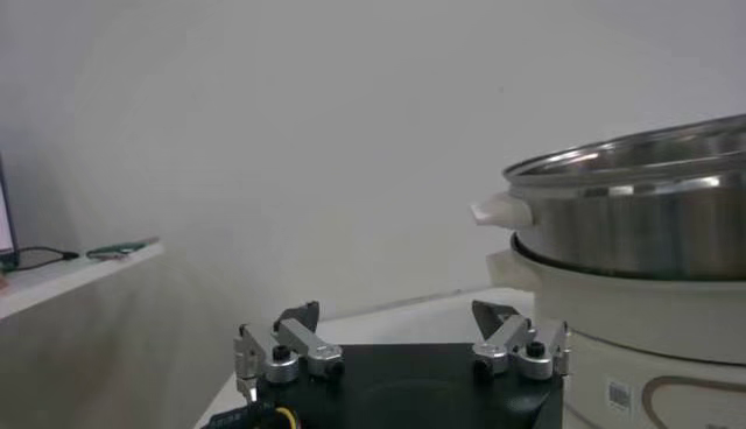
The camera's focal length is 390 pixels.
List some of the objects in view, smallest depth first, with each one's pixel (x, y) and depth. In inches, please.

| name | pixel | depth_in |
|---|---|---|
| stainless steel steamer pot | [670, 203] | 9.0 |
| white electric cooker | [637, 243] | 9.7 |
| black monitor | [8, 246] | 23.8 |

